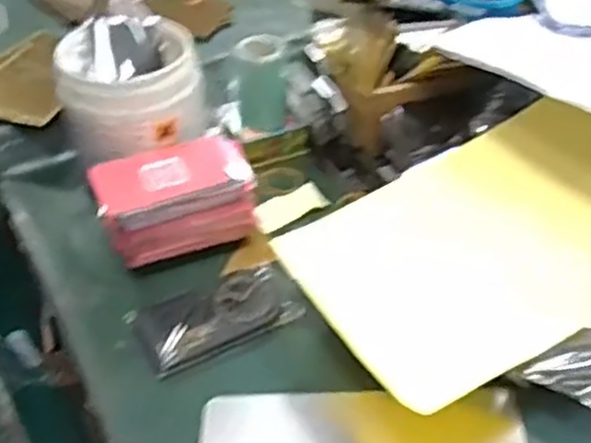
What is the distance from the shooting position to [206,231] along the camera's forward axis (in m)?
0.506

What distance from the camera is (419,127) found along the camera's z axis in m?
0.553

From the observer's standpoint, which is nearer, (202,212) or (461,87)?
(202,212)

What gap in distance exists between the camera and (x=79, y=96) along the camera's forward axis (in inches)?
19.54

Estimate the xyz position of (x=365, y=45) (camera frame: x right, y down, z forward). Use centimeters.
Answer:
(5.9, -14.8, 60.6)

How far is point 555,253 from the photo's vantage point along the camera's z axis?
0.473 metres

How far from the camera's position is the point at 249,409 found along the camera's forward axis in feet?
1.343

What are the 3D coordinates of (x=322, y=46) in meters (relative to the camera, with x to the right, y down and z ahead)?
(0.023, -0.148, 0.614)

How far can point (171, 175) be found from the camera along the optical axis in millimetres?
495

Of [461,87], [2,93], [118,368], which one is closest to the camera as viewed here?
[118,368]

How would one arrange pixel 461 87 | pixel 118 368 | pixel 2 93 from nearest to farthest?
pixel 118 368 < pixel 461 87 < pixel 2 93

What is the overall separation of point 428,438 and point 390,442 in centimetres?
2.1

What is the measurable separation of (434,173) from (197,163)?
0.161 m

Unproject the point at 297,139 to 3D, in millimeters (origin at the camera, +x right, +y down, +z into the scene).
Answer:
(2, -66, 591)

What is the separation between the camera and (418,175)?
1.627 ft

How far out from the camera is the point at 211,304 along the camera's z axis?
471 mm

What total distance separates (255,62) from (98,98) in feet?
0.385

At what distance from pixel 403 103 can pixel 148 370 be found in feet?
0.886

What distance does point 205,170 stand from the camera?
50.1cm

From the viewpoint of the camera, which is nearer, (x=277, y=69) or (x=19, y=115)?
(x=277, y=69)

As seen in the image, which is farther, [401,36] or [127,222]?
[401,36]

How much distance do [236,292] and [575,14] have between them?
372mm

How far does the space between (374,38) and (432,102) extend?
0.080 metres
